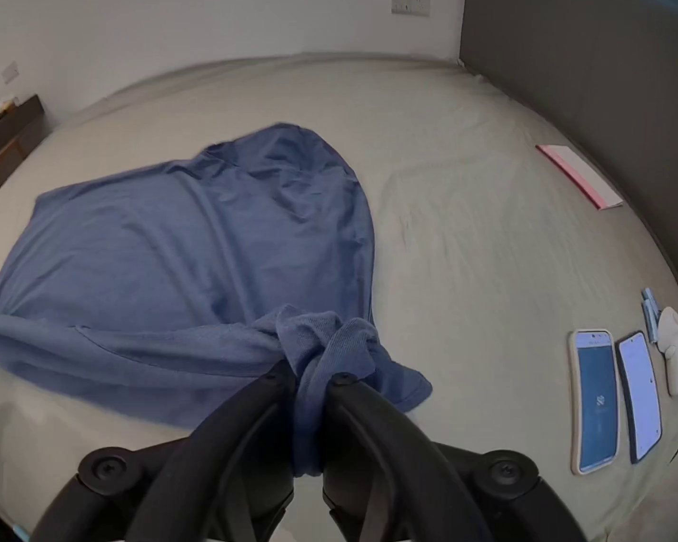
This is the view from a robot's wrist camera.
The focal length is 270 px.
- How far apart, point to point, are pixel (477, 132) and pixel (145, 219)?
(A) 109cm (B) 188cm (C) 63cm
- (C)
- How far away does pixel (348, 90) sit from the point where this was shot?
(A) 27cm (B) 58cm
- (B)
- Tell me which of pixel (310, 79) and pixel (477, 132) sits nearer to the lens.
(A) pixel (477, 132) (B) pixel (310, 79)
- (A)
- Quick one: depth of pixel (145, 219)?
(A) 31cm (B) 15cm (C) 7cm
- (A)
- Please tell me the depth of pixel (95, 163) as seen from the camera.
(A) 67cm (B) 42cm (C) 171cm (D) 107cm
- (B)
